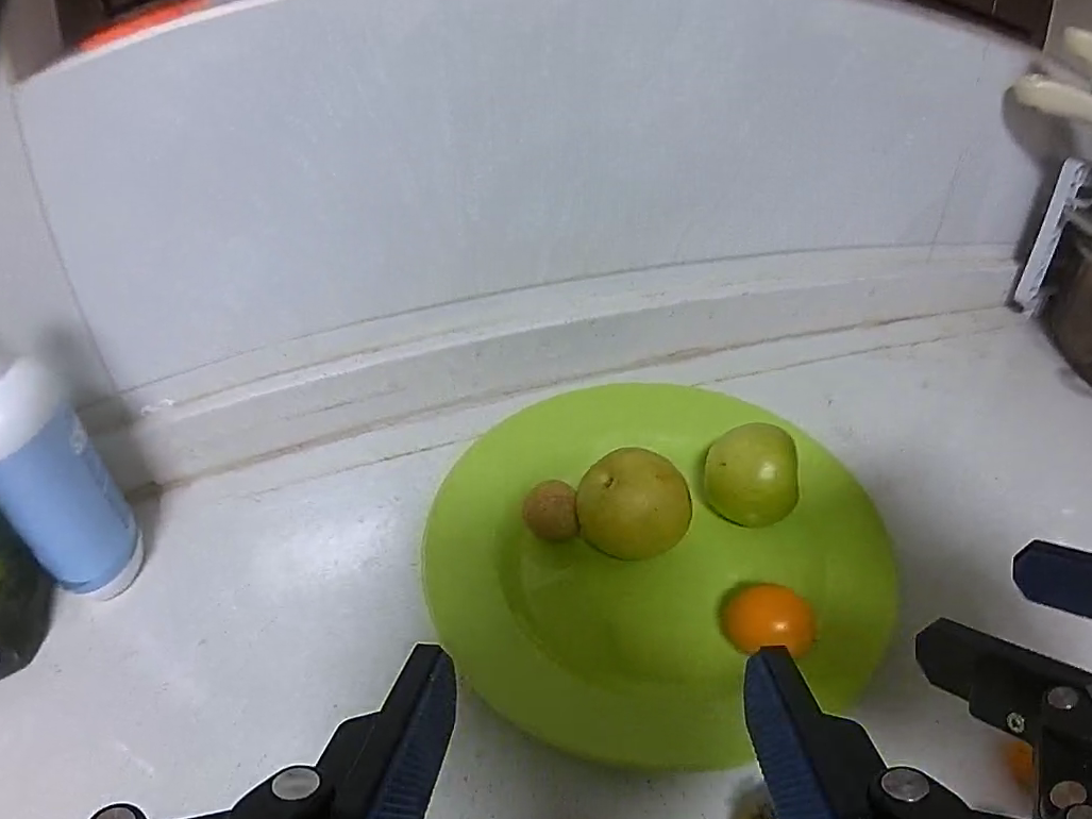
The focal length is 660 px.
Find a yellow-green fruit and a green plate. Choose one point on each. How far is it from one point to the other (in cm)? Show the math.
Yellow-green fruit: pixel (634, 498), depth ≈ 27.6 cm
Green plate: pixel (592, 652), depth ≈ 27.2 cm
Offset across the image ≈ 6.8 cm
Depth offset = 27.6 - 27.2 = 0.4 cm
Distance = √(offset across the image² + depth offset²) = √(6.8² + 0.4²) = 6.8 cm
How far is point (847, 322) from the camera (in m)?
0.463
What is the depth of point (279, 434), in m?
0.344
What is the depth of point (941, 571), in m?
0.315
